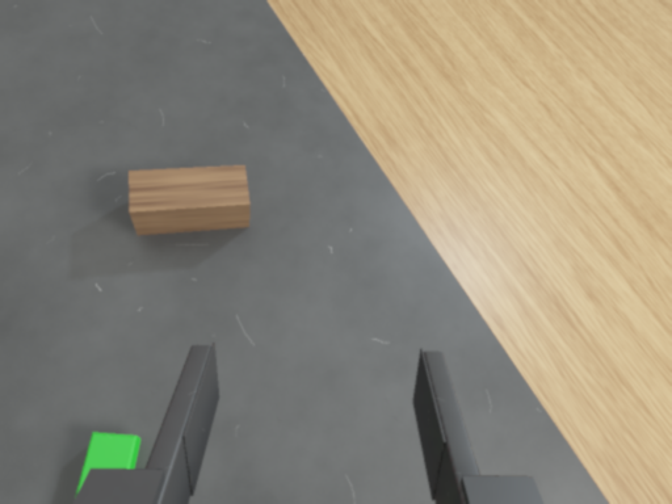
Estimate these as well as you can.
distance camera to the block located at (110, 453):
0.283 metres
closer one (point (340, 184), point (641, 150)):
Point (340, 184)
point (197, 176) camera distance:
0.357 metres
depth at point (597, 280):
1.380 metres
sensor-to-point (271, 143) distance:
0.420 metres
